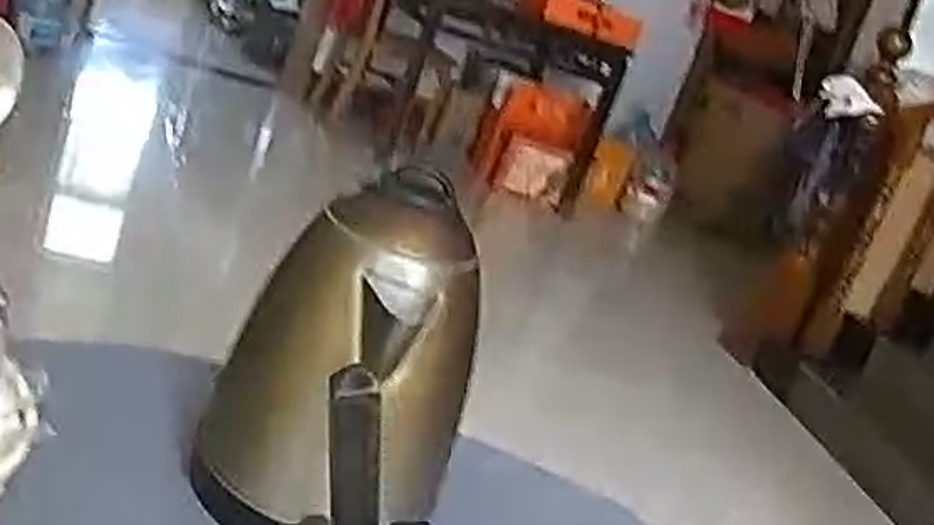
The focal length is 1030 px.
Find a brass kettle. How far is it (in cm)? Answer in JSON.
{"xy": [379, 277], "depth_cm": 52.9}
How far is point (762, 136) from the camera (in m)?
4.554
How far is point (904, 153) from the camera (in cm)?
288.5
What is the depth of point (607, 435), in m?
2.429
